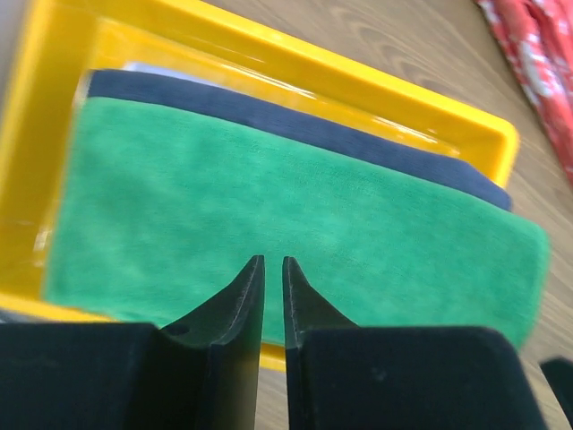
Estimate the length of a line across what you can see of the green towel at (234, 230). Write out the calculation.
Real size ≈ 29.4 cm
Opposite edges: (64, 197), (540, 292)
Size in pixels = √((540 − 64)² + (292 − 197)²) = 485 px
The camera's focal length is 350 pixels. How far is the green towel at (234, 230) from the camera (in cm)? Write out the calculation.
Distance = focal length × real size / size in pixels = 350 × 29.4 / 485 = 21.2 cm
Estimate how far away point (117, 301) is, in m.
0.218
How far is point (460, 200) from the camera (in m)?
0.220
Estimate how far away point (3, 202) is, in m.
0.243
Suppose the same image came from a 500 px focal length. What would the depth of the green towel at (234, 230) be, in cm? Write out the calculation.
Distance = focal length × real size / size in pixels = 500 × 29.4 / 485 = 30.3 cm
